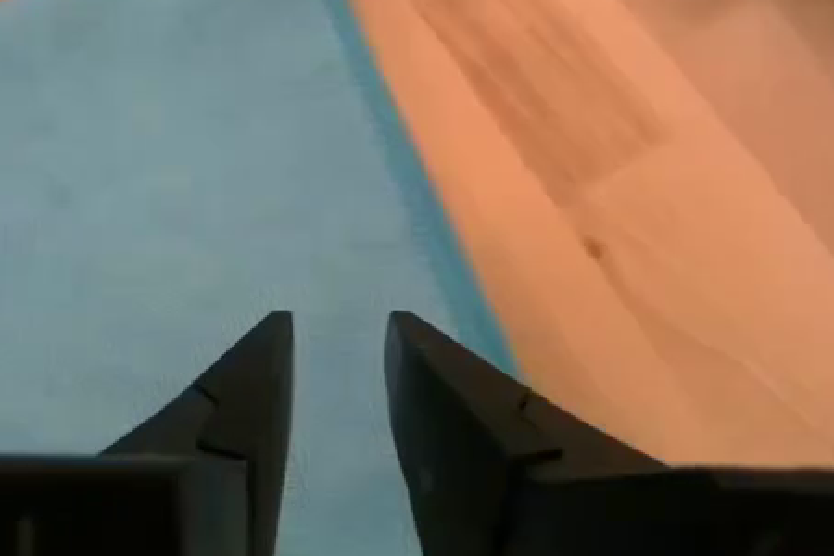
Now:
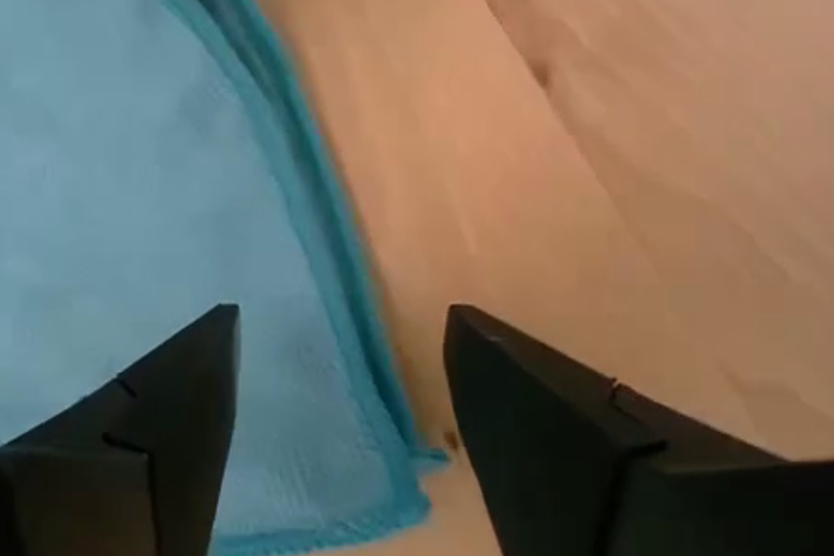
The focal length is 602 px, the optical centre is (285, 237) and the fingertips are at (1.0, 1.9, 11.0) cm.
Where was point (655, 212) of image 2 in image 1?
[689, 359]
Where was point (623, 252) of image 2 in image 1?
[665, 392]
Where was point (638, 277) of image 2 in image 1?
[682, 410]
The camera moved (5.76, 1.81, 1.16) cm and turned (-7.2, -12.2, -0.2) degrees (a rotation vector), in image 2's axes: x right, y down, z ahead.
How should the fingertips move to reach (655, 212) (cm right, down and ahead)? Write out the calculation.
In image 1: (689, 359)
Lens distortion: small
With the camera's turn undone = (689, 359) rotated by (7.2, 12.2, 0.2) degrees = (898, 299)
Shift in x = 898 - 655 = 243 px
Pixels from centre = 898 - 285 = 613 px
Depth = (focal length * move right - pixels from centre * move ahead) / shift = (602 * 5.76 - 613 * 1.16) / 243 = (3467.52 - 711.08) / 243 = 2756.44 / 243 = 11.3 cm
Right of the camera = (x - centre x) * depth / focal length = (655 - 285) * 11.3 / 602 = 6.9 cm
Down from the camera = (y - centre y) * depth / focal length = (212 - 237) * 11.3 / 602 = -0.5 cm
Offset = (right, down, depth) - fingertips = (6.9, -0.5, 11.3) - (1.0, 1.9, 11.0) = (5.9, -2.4, 0.3) cm
Would closing now pinch that exact spot? no
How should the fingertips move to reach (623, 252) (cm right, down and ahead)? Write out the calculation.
In image 1: (665, 392)
Lens distortion: small
With the camera's turn undone = (665, 392) rotated by (7.2, 12.2, 0.2) degrees = (860, 335)
Shift in x = 860 - 623 = 237 px
Pixels from centre = 860 - 285 = 575 px
Depth = (focal length * move right - pixels from centre * move ahead) / shift = (602 * 5.76 - 575 * 1.16) / 237 = (3467.52 - 667) / 237 = 2800.52 / 237 = 11.8 cm
Right of the camera = (x - centre x) * depth / focal length = (623 - 285) * 11.8 / 602 = 6.6 cm
Down from the camera = (y - centre y) * depth / focal length = (252 - 237) * 11.8 / 602 = 0.3 cm
Offset = (right, down, depth) - fingertips = (6.6, 0.3, 11.8) - (1.0, 1.9, 11.0) = (5.6, -1.6, 0.8) cm
Would closing now pinch that exact spot? no
